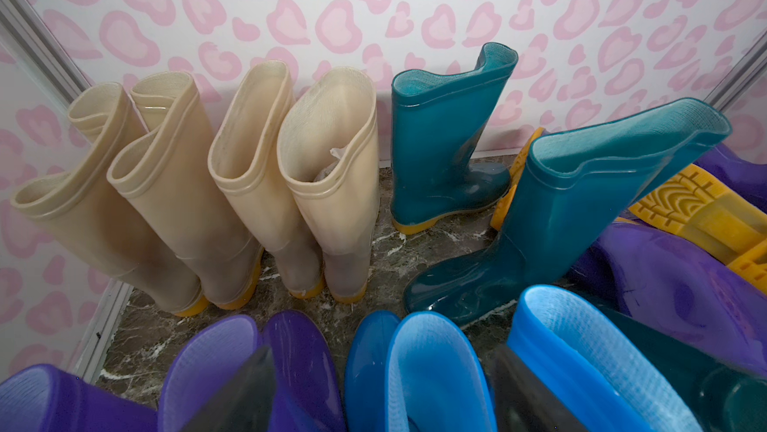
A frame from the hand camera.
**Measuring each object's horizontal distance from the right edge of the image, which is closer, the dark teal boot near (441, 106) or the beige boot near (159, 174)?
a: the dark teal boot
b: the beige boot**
a

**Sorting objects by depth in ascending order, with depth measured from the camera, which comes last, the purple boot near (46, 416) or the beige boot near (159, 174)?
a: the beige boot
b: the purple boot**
a

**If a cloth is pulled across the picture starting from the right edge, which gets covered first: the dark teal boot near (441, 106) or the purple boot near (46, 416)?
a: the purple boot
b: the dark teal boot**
b

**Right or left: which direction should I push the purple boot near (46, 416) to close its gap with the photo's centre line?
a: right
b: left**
a

